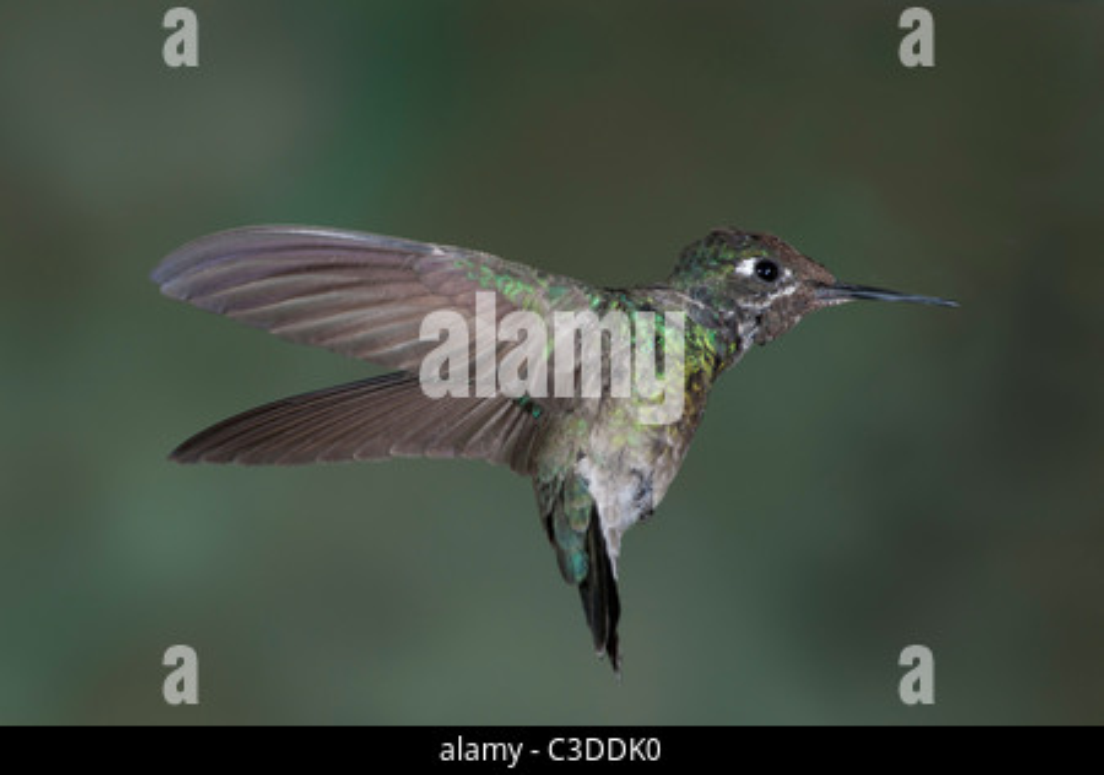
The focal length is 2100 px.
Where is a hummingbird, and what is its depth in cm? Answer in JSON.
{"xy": [506, 432], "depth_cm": 32.5}
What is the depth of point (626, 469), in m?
0.307
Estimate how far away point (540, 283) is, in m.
0.291
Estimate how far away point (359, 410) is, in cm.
32.5
